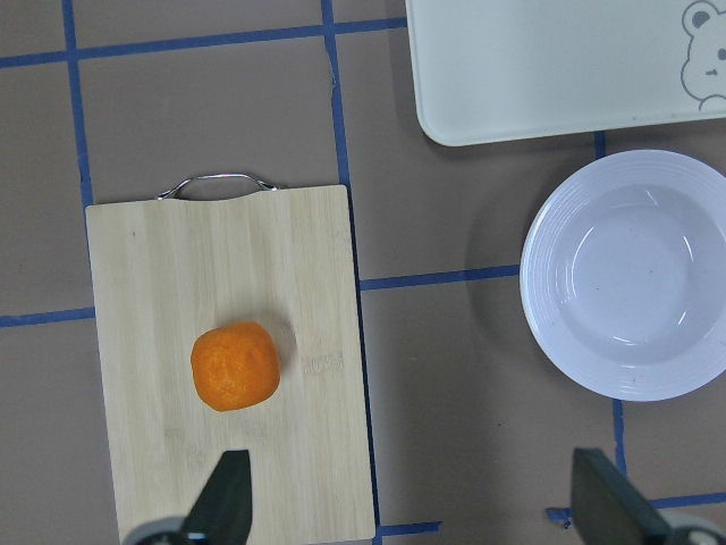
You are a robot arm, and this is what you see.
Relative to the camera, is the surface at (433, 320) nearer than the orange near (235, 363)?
no
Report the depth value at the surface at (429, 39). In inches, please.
roughly 18.9 in
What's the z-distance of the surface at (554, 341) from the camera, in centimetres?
roughly 46.7 cm
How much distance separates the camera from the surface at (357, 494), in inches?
roughly 19.1 in
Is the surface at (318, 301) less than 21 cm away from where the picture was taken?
no
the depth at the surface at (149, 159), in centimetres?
roughly 48.4 cm
